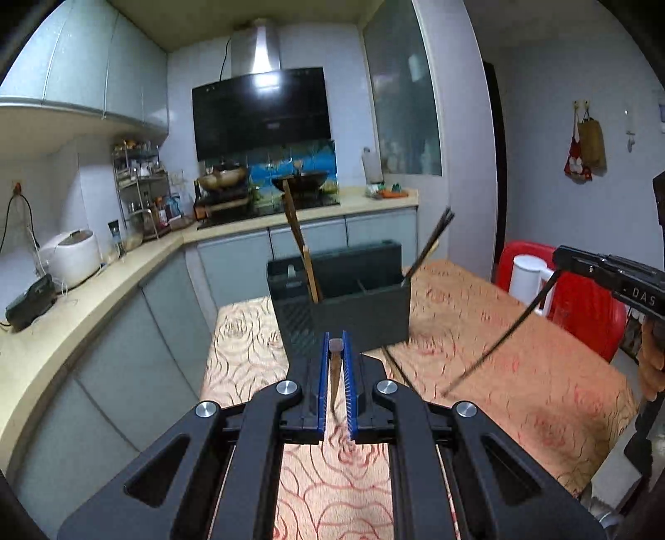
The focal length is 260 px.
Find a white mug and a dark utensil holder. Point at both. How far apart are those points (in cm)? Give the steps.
White mug: pixel (532, 272), depth ≈ 65.2 cm
Dark utensil holder: pixel (365, 297), depth ≈ 36.9 cm
Offset in the image plane ≈ 60.9 cm
Depth offset = 65.2 − 36.9 = 28.3 cm
Total distance = √(offset in the image plane² + depth offset²) = √(60.9² + 28.3²) = 67.2 cm
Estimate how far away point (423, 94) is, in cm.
90.1
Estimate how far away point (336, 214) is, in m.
1.191
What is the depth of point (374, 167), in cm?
157.2
